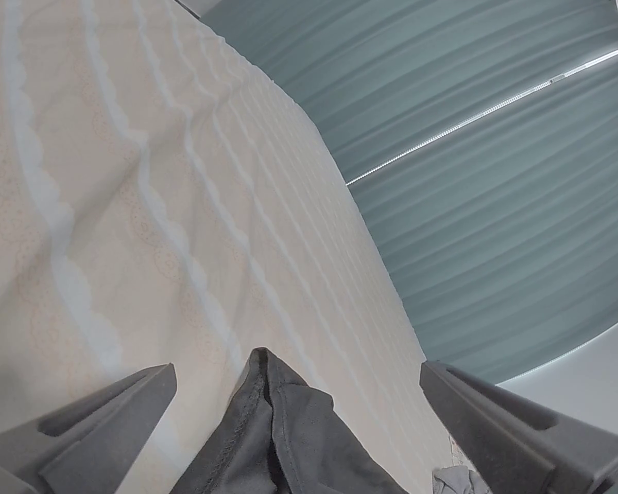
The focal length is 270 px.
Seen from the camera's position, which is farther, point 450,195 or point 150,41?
point 450,195

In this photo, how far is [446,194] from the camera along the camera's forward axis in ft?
4.616

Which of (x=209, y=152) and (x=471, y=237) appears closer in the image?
(x=209, y=152)

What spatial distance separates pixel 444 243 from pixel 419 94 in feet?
2.826

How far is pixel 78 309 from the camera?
94 mm

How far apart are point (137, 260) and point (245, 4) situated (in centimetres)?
214.0

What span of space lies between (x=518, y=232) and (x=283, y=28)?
6.271 ft

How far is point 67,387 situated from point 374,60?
1757 millimetres

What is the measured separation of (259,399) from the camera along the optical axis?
163mm

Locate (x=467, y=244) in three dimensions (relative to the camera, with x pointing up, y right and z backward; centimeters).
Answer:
(0.9, 92.4, -143.3)

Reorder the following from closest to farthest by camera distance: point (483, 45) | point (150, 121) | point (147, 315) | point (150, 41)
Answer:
point (147, 315) → point (150, 121) → point (150, 41) → point (483, 45)

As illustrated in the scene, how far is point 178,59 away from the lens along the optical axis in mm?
259

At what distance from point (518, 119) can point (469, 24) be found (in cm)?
62.3

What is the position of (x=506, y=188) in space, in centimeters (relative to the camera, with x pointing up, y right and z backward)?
(32.6, 112.7, -130.1)

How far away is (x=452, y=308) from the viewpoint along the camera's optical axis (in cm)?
153.8

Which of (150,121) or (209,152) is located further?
(209,152)

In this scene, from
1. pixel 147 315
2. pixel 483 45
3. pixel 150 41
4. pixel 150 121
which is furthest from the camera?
pixel 483 45

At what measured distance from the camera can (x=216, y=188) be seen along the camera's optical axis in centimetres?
23.7

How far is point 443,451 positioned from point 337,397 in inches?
33.62

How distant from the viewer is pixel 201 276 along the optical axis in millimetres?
177

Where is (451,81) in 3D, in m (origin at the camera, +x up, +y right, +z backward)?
(0.920, 0.813, -1.245)

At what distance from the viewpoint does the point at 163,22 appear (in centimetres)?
25.0

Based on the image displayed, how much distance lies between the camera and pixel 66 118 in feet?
0.365
